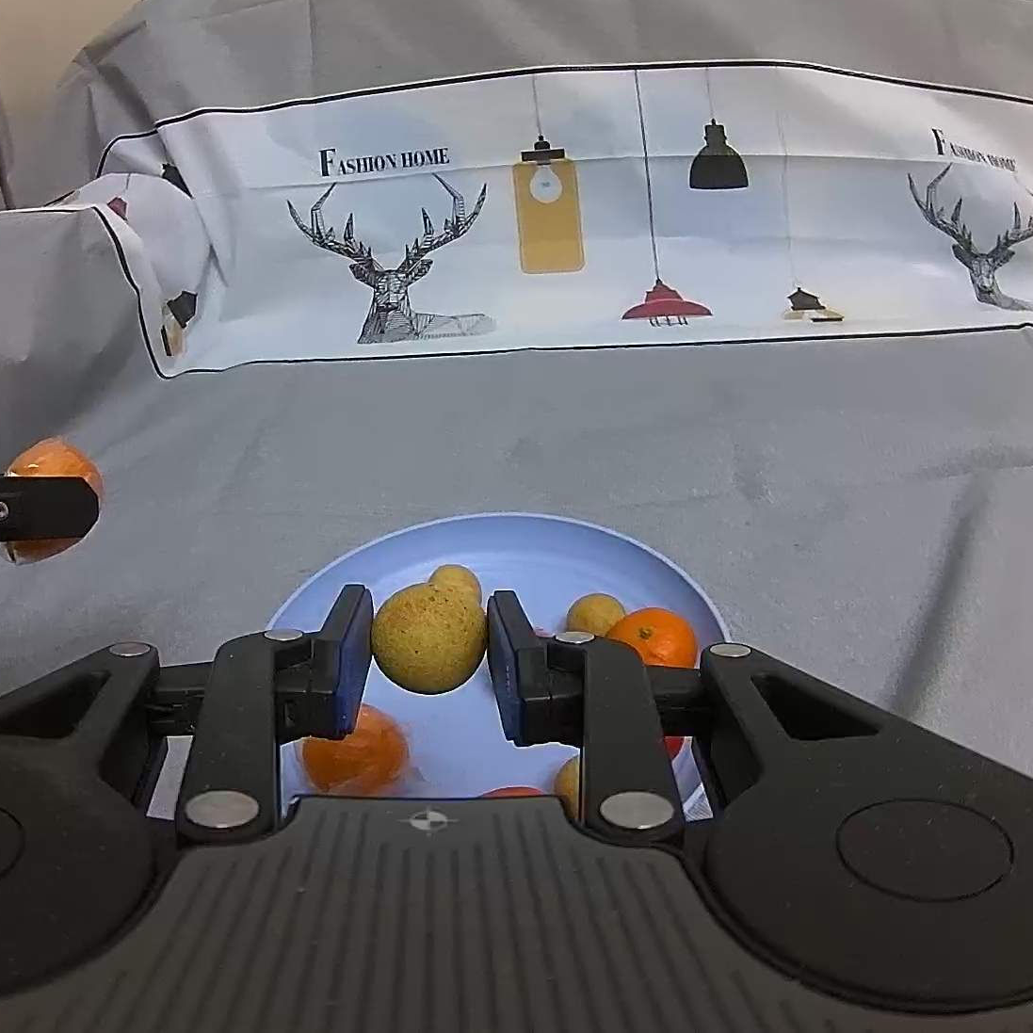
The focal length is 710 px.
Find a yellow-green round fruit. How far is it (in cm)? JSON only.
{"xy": [429, 631], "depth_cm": 12.6}
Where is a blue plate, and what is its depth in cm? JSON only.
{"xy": [544, 558], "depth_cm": 34.0}
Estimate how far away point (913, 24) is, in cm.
48.8
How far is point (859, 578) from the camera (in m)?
0.304
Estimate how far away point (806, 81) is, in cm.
53.4
